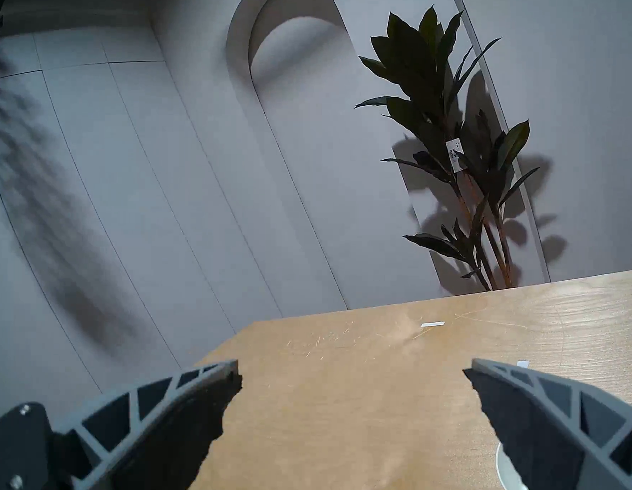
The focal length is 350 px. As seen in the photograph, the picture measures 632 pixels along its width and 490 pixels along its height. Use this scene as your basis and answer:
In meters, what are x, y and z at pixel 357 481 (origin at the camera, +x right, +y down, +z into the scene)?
(0.039, 0.247, 0.332)

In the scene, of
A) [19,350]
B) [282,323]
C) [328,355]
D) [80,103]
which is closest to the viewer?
[328,355]

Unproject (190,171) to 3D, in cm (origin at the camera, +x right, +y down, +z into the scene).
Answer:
(-79.2, -46.4, 223.5)

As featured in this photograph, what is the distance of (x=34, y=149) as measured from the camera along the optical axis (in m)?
1.57

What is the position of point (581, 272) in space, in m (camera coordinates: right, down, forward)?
(1.288, 0.123, 1.485)

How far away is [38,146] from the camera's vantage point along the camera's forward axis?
5.225 ft

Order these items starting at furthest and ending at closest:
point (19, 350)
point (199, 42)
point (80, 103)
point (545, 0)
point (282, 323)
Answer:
point (199, 42) > point (80, 103) > point (19, 350) > point (545, 0) > point (282, 323)

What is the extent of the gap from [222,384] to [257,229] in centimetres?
230.8

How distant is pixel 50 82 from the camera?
1.68 metres

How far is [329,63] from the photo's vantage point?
6.158ft

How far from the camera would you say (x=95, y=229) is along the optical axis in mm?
1731

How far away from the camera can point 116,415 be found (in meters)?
0.08

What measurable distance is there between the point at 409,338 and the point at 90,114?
204.8 cm

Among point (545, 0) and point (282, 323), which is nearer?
point (282, 323)

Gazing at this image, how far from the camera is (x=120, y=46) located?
2025 mm

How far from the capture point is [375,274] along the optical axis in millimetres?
2175

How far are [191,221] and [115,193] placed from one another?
1.487 ft

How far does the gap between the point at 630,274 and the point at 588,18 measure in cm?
136.1

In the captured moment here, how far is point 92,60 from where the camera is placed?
1878 mm

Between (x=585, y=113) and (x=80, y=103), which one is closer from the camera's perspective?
(x=585, y=113)

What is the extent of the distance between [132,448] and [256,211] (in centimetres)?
229.6

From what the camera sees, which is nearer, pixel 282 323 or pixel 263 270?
pixel 282 323

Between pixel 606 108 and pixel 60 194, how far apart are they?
8.189 ft
